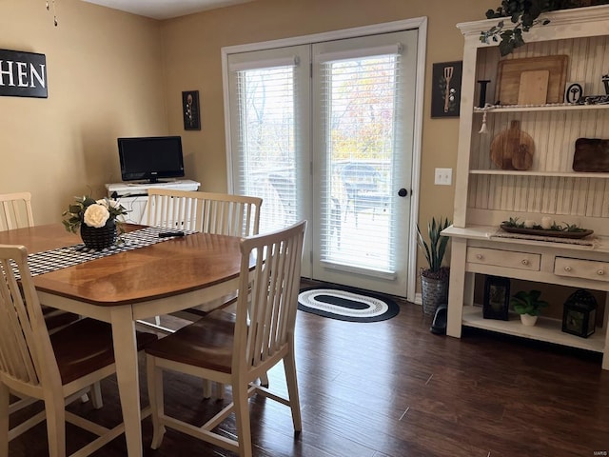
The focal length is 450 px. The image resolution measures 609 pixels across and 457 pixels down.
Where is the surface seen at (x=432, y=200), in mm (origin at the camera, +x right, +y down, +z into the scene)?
(959, -210, 3395)

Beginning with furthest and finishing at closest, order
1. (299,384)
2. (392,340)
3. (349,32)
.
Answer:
(349,32), (392,340), (299,384)

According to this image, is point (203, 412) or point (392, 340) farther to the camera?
point (392, 340)

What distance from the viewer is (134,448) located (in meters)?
1.63

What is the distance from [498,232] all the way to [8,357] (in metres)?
2.61

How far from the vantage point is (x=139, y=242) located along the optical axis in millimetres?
2324

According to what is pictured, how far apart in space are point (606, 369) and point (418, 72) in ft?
7.34

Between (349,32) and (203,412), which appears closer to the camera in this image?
(203,412)

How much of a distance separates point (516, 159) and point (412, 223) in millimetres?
882

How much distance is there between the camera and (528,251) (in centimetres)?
269

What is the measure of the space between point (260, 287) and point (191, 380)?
113cm

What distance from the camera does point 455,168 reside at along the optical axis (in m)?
3.27

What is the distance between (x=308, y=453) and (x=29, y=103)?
3.42 m

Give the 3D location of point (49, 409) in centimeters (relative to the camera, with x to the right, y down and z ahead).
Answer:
(-89, 63, 158)

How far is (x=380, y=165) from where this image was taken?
3559mm

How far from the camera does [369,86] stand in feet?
11.5

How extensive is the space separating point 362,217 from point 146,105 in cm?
255

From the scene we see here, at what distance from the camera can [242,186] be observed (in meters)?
4.42

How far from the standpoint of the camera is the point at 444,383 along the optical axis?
8.02 ft

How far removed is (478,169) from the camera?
9.82ft

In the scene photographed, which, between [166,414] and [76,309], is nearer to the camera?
[76,309]

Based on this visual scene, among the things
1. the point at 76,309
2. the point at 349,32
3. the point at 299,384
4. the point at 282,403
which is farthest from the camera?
the point at 349,32

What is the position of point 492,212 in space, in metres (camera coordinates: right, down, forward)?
(1.29, -0.11, 3.11)
